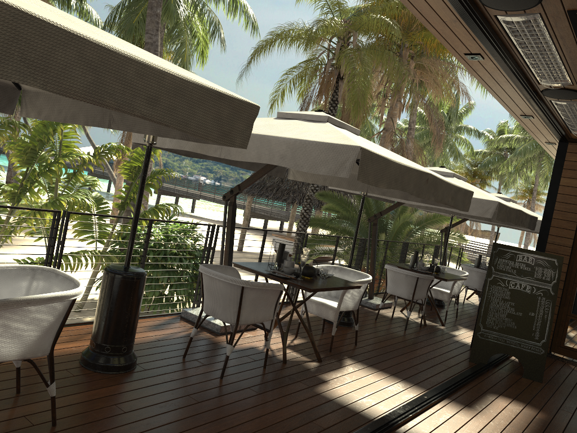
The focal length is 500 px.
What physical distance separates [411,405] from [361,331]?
2147mm

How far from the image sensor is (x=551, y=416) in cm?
446

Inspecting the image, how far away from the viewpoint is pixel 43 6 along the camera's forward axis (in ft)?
6.62

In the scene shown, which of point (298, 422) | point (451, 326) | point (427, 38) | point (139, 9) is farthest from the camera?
point (139, 9)

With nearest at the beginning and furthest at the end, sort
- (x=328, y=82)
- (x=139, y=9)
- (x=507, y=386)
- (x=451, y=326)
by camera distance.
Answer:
(x=507, y=386) < (x=451, y=326) < (x=328, y=82) < (x=139, y=9)

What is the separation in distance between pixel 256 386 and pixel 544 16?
10.9 ft

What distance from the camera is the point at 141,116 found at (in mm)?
1821

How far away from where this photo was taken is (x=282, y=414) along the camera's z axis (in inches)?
135

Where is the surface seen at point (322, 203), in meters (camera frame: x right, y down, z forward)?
(1.56, -0.17, 23.18)

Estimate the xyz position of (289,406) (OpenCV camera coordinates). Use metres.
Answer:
(0.01, 1.43, 3.58)

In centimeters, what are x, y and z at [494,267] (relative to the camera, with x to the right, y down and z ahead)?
(245, 72, 594)

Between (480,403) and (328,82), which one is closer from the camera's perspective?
(480,403)

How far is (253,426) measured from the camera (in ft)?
10.4

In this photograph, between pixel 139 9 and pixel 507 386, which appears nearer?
pixel 507 386

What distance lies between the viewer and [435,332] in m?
6.89

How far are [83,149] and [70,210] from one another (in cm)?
5251

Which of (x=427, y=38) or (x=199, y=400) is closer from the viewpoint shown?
(x=199, y=400)

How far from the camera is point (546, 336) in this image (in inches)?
219

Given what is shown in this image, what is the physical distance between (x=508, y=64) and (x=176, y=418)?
382cm

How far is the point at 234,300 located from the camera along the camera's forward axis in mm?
3857

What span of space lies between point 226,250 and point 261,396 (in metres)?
1.92

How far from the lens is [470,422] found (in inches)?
156

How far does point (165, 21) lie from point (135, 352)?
2046 cm
